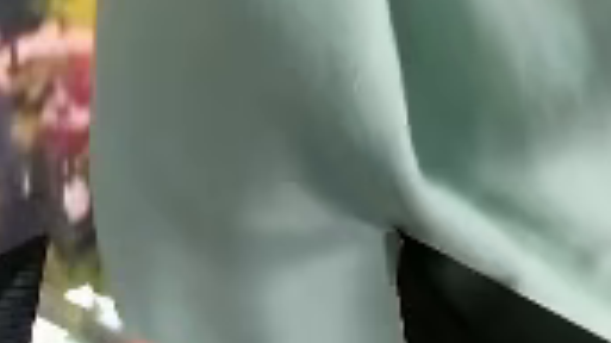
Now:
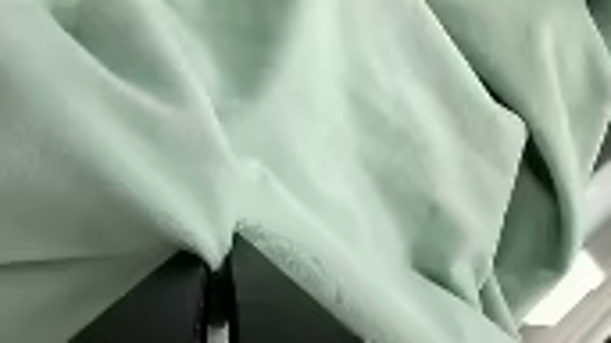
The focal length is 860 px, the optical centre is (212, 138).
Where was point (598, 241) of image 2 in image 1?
out of view
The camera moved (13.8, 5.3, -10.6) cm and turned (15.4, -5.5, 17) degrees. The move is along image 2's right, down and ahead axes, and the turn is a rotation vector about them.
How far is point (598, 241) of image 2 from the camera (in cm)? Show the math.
Same point in image 1: out of view, so can't triangulate
Estimated depth: about 62.7 cm
